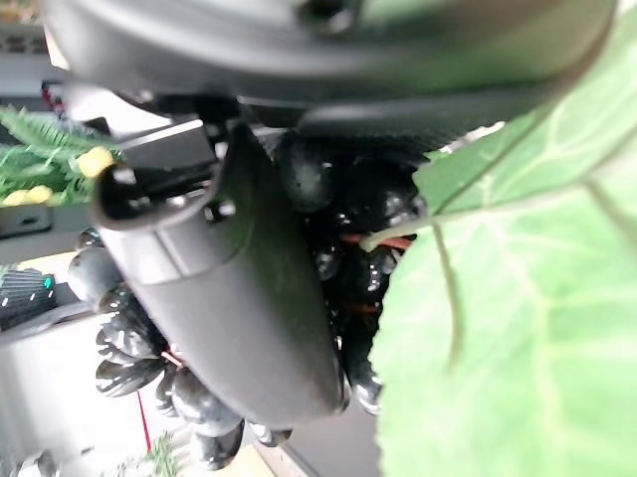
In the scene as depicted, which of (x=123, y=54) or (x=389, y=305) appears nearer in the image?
(x=123, y=54)

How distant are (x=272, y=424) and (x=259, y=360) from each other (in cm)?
3.1

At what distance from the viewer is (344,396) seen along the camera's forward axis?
0.094 m

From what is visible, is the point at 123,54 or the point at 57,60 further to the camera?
the point at 57,60

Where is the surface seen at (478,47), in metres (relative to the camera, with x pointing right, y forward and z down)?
(0.023, 0.042, -0.029)

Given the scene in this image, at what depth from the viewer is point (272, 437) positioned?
99 mm

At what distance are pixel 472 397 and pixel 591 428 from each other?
0.049 feet

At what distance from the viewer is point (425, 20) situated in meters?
0.039

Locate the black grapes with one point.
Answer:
(139, 348)

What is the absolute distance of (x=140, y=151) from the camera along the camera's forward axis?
0.054m

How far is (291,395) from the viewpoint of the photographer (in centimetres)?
7.9

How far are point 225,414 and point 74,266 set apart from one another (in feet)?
0.226

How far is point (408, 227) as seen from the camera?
0.071m

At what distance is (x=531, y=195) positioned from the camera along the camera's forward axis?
0.049 m

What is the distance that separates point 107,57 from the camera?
41 millimetres

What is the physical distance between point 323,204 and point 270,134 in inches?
0.92

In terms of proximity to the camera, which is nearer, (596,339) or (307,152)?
(596,339)

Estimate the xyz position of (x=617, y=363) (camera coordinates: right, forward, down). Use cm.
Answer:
(3.6, 3.4, 1.4)

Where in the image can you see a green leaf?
(497, 327)
